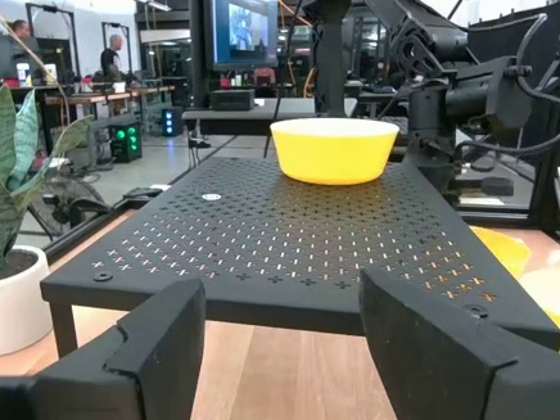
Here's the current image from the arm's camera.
Q1. Distance of point (445, 382) from the lens?
A1. 7.2 cm.

Q2. When you look at this photo, can you tell me which of the two, point (158, 125) or point (235, 116), is positioned farther away from the camera that took it?
A2. Point (158, 125).

Q3. Check if point (5, 265) is closer to camera than point (32, 30). (Y/N)
A3. Y.

Q4. How far does point (32, 30) sit from point (167, 95)?
A4. 142.9 cm.

Q5. Estimate how far from the lens point (167, 95) is.
A5. 452.1 cm.

Q6. I want to know how far point (344, 194) is from the camera.
A6. 35.2 cm.

Q7. distance point (158, 125) and point (445, 382)
A7. 477.6 cm.

